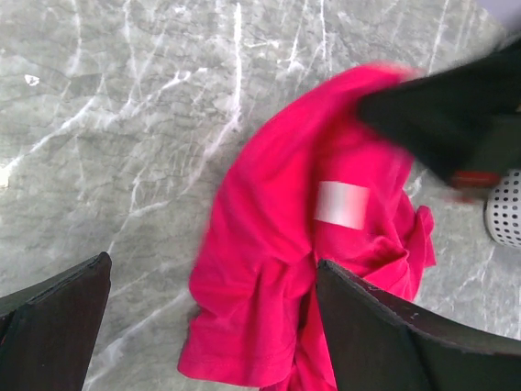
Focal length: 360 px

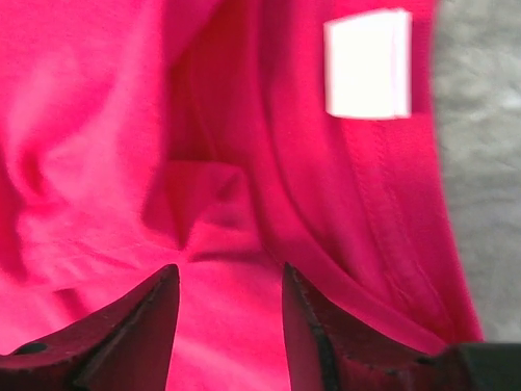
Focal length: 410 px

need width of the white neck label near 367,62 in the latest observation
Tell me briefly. Width-wise, the white neck label near 367,62 in the latest observation comes in at 1.0 inches.
